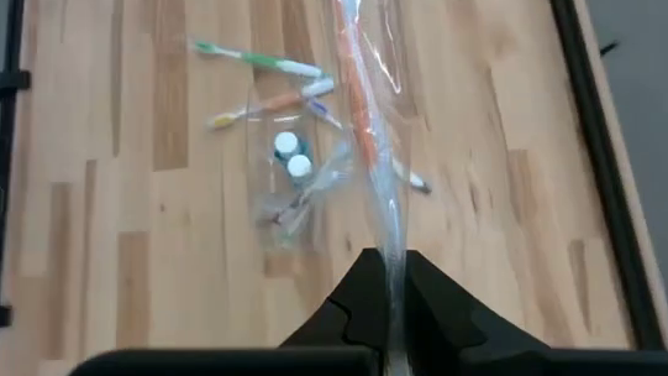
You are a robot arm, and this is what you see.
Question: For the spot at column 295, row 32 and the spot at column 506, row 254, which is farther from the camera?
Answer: The spot at column 295, row 32.

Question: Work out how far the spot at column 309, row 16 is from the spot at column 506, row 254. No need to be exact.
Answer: Around 397 mm.

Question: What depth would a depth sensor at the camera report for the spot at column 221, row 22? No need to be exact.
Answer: Around 556 mm.

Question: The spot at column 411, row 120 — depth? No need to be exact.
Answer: Around 499 mm.

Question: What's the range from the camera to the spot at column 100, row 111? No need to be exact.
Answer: Around 540 mm.

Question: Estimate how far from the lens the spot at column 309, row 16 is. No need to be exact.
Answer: Around 547 mm.

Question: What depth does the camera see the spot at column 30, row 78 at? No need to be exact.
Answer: Around 561 mm.

